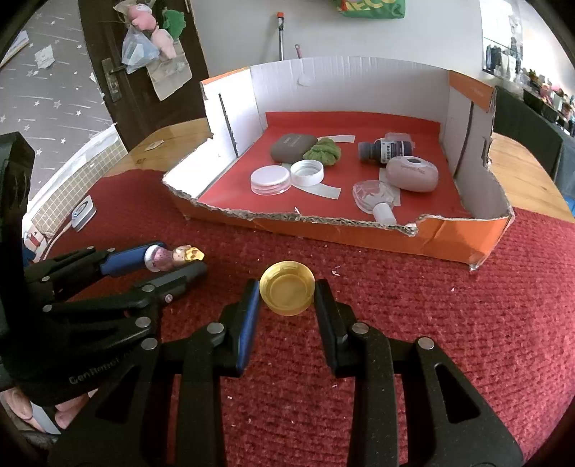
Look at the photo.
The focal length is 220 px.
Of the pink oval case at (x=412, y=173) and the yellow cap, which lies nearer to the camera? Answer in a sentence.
The yellow cap is closer.
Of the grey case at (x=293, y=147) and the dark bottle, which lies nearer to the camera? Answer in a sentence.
The dark bottle is closer.
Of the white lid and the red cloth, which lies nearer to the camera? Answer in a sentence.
The red cloth is closer.
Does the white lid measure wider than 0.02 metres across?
Yes
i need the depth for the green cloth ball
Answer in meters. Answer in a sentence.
That's 0.216 metres.
